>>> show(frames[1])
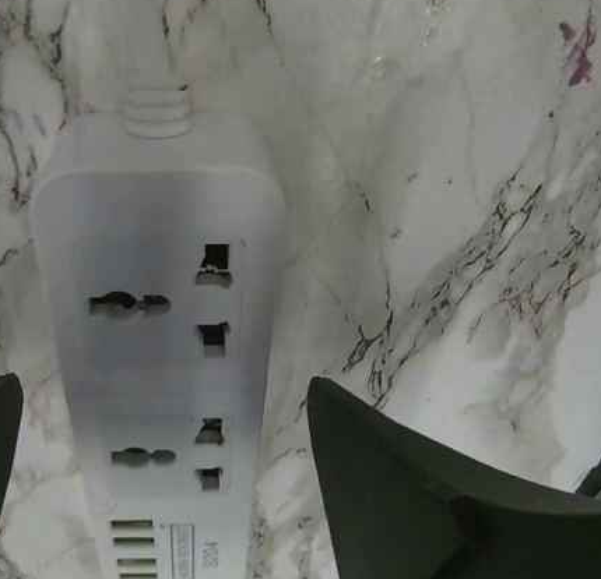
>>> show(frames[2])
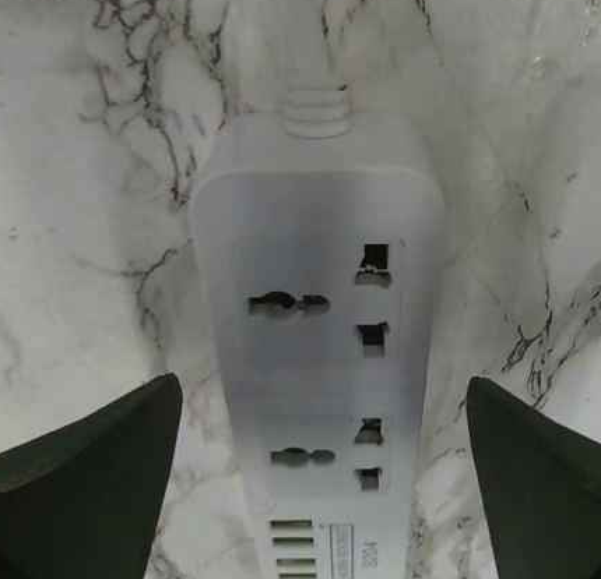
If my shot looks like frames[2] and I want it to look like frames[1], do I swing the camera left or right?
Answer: right
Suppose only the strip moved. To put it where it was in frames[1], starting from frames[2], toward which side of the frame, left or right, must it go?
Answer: left
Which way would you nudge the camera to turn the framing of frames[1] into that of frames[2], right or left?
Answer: left
